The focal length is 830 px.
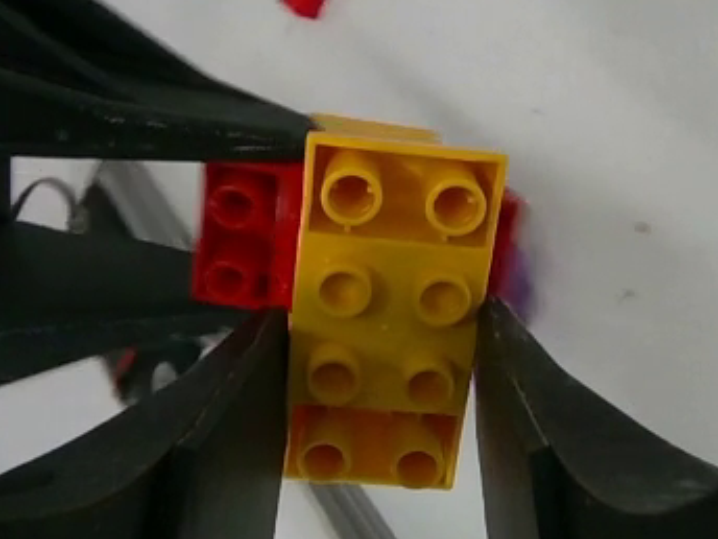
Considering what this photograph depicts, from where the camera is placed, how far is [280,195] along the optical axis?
0.17 m

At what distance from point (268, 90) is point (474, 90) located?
0.16 metres

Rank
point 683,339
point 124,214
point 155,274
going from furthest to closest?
point 124,214 → point 683,339 → point 155,274

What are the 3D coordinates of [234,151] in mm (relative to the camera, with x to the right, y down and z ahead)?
(-24, -23, 160)

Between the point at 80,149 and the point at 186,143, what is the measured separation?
19 mm

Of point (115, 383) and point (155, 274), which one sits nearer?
point (155, 274)

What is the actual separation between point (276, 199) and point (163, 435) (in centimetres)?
8.3

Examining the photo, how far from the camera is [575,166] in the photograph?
33.4cm

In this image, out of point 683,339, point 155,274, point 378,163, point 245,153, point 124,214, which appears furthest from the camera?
point 124,214

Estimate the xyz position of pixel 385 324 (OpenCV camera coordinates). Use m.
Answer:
(0.004, 0.009, 0.134)

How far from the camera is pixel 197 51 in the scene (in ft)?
1.79

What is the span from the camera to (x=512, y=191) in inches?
14.13

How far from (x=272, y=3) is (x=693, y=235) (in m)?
0.29

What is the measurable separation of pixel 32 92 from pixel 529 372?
97 mm

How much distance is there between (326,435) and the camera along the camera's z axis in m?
0.14

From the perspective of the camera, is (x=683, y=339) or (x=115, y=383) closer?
(x=683, y=339)

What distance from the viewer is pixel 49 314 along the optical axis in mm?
169

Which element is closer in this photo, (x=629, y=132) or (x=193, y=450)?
(x=193, y=450)

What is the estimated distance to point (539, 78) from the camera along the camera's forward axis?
34.6 cm

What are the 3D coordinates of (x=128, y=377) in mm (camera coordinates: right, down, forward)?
(-165, 76, 611)

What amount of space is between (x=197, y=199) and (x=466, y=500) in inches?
10.95

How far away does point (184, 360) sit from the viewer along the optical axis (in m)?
0.56

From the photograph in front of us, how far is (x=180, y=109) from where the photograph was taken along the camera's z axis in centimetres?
15.9
